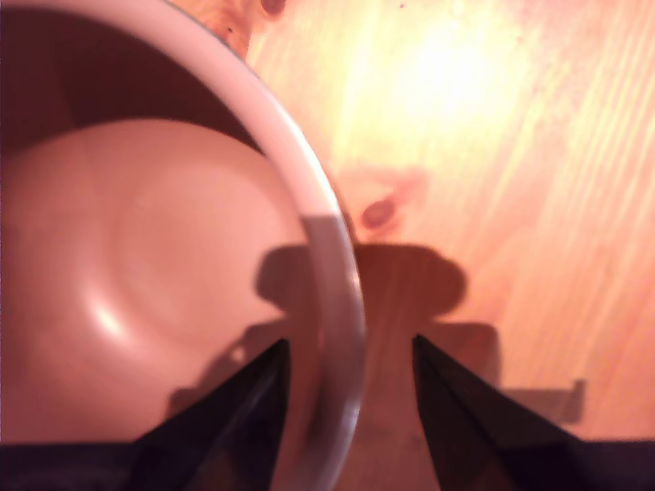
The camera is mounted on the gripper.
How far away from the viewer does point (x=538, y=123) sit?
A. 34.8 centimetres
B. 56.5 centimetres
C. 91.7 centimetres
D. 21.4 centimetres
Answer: D. 21.4 centimetres
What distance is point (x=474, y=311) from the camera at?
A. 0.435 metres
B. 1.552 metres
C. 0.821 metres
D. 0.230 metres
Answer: D. 0.230 metres
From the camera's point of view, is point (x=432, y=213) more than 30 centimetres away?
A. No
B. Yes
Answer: A. No
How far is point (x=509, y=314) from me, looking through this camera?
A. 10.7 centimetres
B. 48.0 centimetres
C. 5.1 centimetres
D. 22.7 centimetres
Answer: D. 22.7 centimetres
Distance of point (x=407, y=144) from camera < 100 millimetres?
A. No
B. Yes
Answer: A. No
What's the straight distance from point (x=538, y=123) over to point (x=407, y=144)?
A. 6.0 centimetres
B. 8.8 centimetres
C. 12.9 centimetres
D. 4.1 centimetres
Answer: A. 6.0 centimetres
